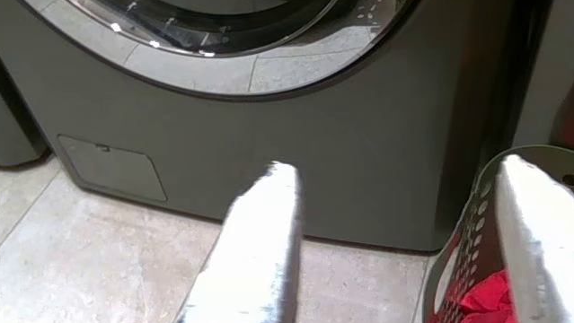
- Need depth of point (144, 213) from the camera.
- Around 39 inches.
- Which object, point (92, 295) or point (471, 129), has more distance to the camera?
- It would be point (92, 295).
- Which one is less deep in the scene, point (138, 26) or point (108, 174)?
- point (138, 26)
- How far away does point (471, 315) sit from the point where this was shot?
- I'd estimate 28 inches.
- Quick check: how far is point (471, 129) from point (138, 26)?
- It comes to 16 inches.
- Estimate depth: point (383, 229).
- That's 33 inches.
